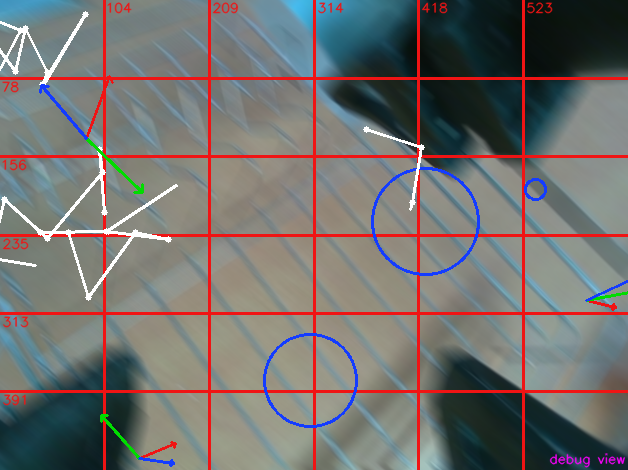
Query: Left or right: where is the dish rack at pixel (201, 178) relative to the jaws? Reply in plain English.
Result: The dish rack at pixel (201, 178)? left.
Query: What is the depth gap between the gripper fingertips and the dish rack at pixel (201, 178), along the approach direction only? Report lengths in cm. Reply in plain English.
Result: Roughly 24.2 centimetres ahead of the tips.
